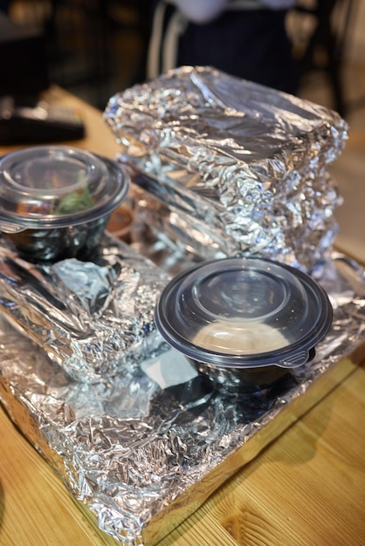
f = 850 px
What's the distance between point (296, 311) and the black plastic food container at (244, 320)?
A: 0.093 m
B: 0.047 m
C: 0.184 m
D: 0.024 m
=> B
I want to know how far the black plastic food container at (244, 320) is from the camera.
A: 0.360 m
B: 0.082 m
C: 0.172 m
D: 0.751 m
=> D
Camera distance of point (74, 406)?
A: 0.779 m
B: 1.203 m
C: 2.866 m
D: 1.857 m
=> A
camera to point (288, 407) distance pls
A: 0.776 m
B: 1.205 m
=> A
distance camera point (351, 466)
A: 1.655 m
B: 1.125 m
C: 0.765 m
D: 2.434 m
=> C
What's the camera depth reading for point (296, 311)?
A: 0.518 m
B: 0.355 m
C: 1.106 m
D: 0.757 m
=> D
